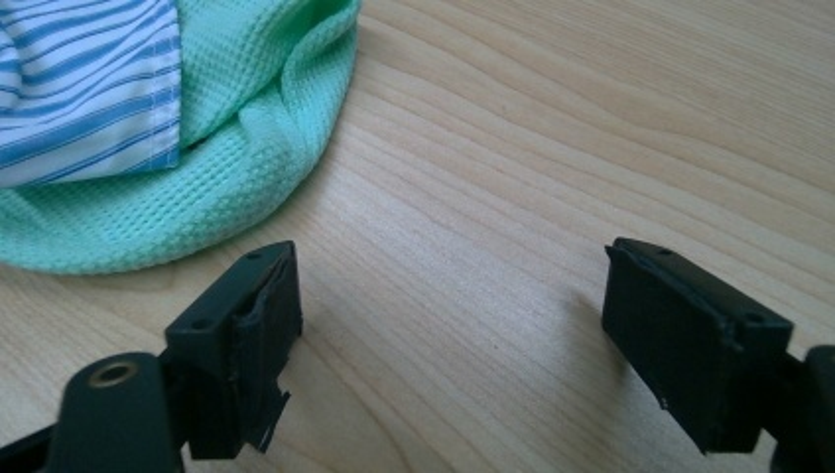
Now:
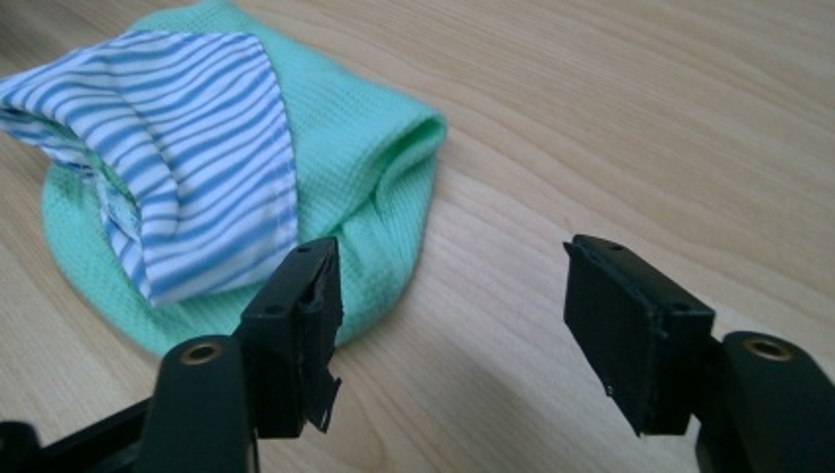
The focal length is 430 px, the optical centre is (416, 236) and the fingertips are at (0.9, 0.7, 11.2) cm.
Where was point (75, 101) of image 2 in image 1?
out of view
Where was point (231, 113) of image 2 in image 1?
out of view
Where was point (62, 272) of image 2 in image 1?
out of view
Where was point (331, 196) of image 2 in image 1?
[222, 76]
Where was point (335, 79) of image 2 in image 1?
out of view
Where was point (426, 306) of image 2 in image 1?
[336, 199]
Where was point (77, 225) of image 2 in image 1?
out of view
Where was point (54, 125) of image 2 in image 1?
out of view
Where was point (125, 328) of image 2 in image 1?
out of view
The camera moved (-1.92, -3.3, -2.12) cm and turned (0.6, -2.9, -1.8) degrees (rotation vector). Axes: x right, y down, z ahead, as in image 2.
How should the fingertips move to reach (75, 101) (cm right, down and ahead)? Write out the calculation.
Same point in image 1: out of view, so can't triangulate
Depth ≈ 14.9 cm
Right of the camera ≈ -12.0 cm
Down from the camera ≈ -4.7 cm
Offset = (right, down, depth) − fingertips = (-12.0, -4.7, 14.9) − (0.9, 0.7, 11.2) = (-12.9, -5.4, 3.7) cm
Is that point where the fingertips would close? no
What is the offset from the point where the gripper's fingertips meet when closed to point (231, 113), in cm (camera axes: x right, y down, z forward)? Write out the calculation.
Same point in image 1: out of view, so can't triangulate
Depth ≈ 16.5 cm
Right of the camera = (x − centre x) × depth ÷ focal length = (231 − 416) × 16.5 ÷ 430 = -7.1 cm
Down from the camera = (y − centre y) × depth ÷ focal length = (113 − 236) × 16.5 ÷ 430 = -4.7 cm
Offset = (right, down, depth) − fingertips = (-7.1, -4.7, 16.5) − (0.9, 0.7, 11.2) = (-8.0, -5.4, 5.3) cm
Is that point where the fingertips would close? no
